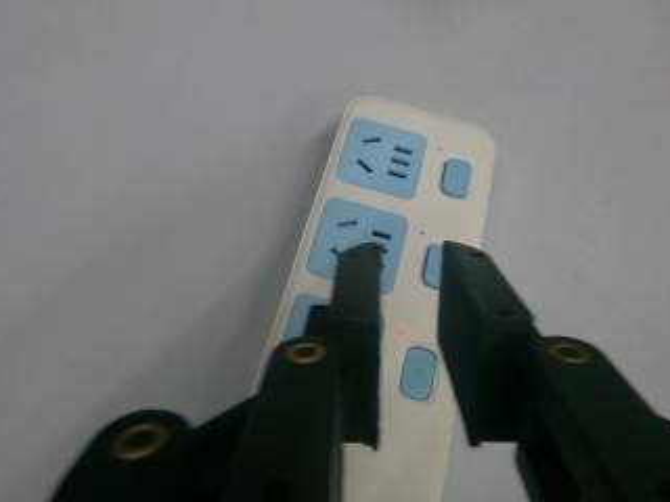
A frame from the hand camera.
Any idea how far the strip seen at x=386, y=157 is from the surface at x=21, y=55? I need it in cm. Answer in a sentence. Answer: Taking depth into account, the strip seen at x=386, y=157 and the surface at x=21, y=55 are 19.3 centimetres apart.
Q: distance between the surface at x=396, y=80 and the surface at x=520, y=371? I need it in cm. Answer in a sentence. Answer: The direct distance between the surface at x=396, y=80 and the surface at x=520, y=371 works out to 20.8 centimetres.
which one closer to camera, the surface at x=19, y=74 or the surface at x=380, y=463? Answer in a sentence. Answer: Between the surface at x=380, y=463 and the surface at x=19, y=74, the nearer to the camera turns out to be the surface at x=380, y=463.
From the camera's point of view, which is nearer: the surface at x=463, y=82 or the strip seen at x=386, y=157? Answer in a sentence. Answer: The nearer to the camera, of the surface at x=463, y=82 and the strip seen at x=386, y=157, is the strip seen at x=386, y=157.
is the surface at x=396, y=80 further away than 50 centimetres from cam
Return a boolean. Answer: false
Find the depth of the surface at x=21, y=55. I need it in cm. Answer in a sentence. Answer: The z-distance from the camera to the surface at x=21, y=55 is 23.8 centimetres.
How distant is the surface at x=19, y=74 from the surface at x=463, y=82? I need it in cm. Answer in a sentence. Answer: The surface at x=463, y=82 and the surface at x=19, y=74 sit about 22.8 centimetres from each other.
